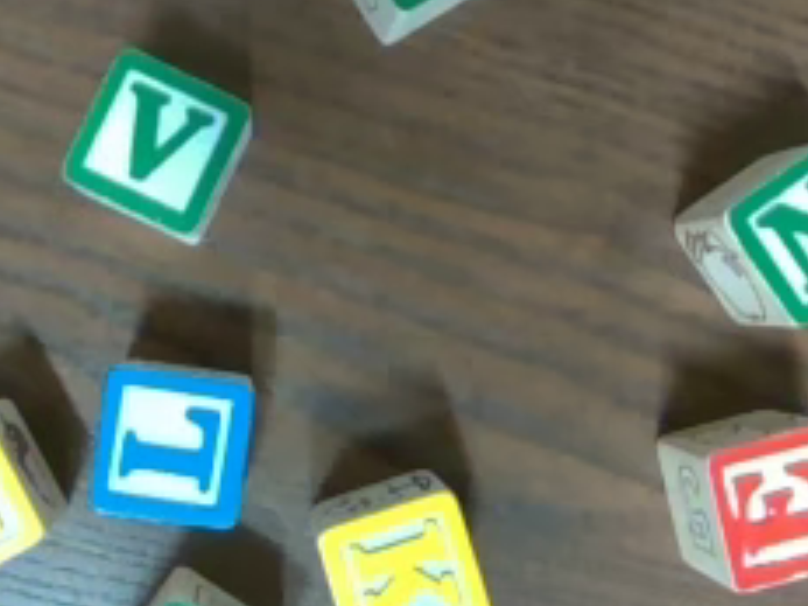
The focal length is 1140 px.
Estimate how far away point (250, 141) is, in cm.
26.4
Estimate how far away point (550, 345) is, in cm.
26.5
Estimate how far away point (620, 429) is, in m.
0.266
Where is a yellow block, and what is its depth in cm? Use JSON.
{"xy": [397, 555], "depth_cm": 23.3}
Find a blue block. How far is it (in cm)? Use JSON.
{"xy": [173, 457], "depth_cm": 23.2}
